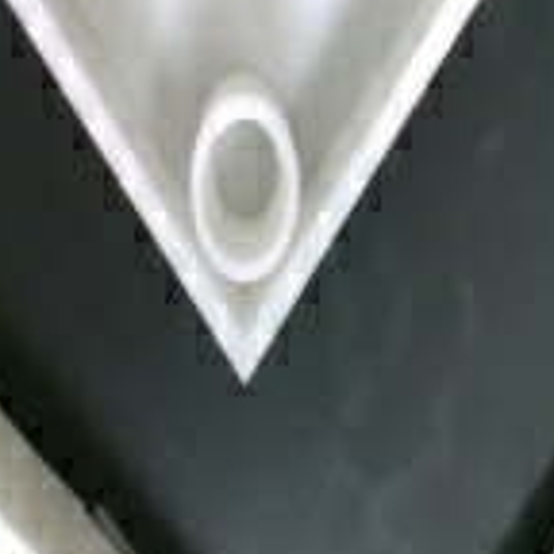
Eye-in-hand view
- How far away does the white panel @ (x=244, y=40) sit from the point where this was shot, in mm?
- 199 mm
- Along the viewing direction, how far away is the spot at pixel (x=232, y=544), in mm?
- 231 mm
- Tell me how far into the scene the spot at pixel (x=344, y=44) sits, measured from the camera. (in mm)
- 201 mm
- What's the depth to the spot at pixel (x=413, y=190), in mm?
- 214 mm
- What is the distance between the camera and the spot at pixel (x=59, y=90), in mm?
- 202 mm
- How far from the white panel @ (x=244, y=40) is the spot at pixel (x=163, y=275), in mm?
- 54 mm
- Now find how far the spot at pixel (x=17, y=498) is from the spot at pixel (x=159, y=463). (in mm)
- 48 mm
